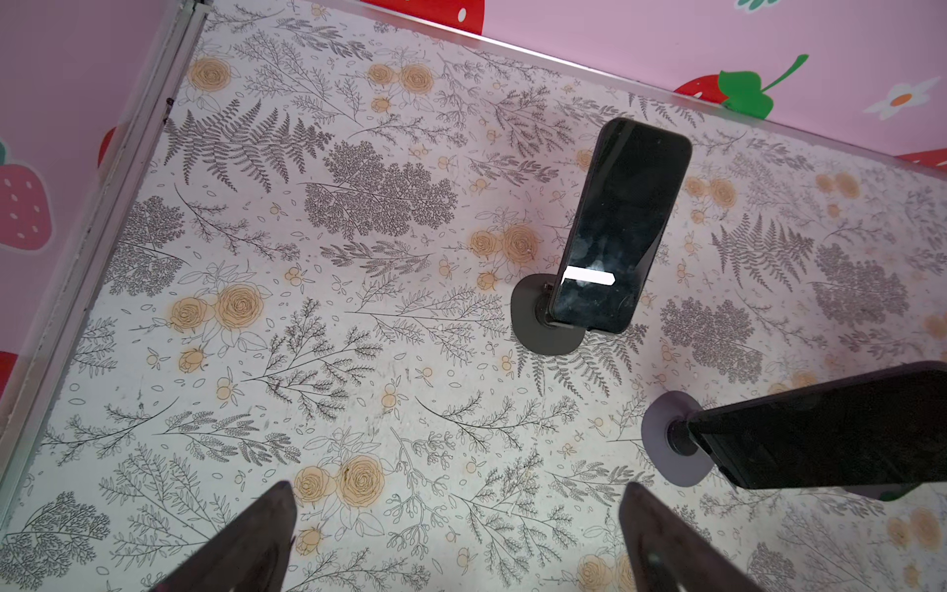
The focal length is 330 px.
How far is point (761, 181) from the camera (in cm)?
42.4
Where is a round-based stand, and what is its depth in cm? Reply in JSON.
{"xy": [550, 340], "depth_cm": 33.1}
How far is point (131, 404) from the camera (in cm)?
26.4
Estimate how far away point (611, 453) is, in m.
0.32
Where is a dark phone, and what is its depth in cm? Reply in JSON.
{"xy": [642, 157], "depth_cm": 23.6}
